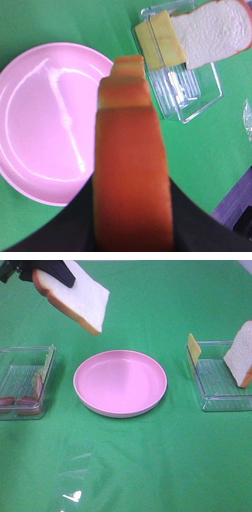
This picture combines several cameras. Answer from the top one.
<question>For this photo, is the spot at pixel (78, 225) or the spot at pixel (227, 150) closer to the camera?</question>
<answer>the spot at pixel (78, 225)</answer>
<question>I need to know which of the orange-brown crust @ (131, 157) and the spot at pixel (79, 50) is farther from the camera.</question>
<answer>the spot at pixel (79, 50)</answer>
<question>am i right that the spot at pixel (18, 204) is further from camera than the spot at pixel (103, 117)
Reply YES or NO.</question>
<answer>YES</answer>
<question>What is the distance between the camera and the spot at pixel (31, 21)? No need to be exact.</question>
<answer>about 34 centimetres</answer>
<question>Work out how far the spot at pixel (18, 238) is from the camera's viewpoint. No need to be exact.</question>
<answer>about 32 centimetres</answer>
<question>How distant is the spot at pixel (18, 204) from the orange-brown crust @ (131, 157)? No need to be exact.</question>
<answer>about 30 centimetres</answer>
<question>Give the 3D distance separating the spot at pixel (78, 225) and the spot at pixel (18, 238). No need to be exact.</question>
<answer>about 29 centimetres</answer>
